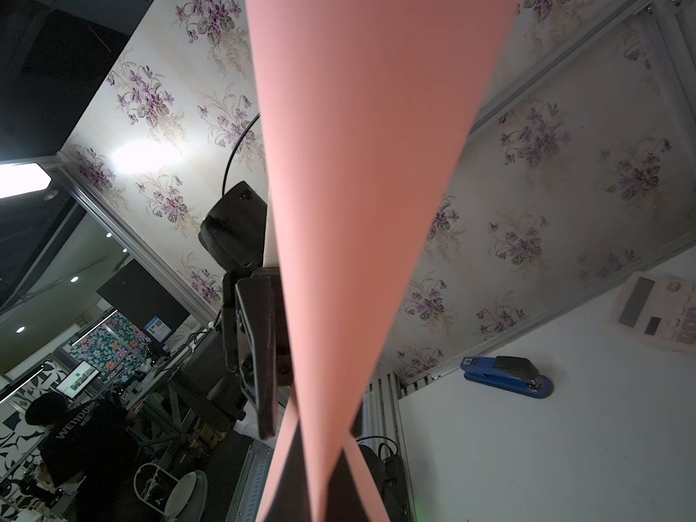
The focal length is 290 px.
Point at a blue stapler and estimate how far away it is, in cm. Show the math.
Position in the image: (512, 374)
Edge pixels: (503, 389), (512, 356)
Span in the image = √((512 - 503)² + (389 - 356)²) = 34 px
Actual span ≈ 6.4 cm
Distance = focal length · actual span / span in the image = 290 · 6.4 / 34 = 54.6 cm
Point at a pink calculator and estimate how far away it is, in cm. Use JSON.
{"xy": [657, 298], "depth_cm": 46.2}
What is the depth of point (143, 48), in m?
0.583
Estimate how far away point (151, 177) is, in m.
0.683
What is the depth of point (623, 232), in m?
0.594
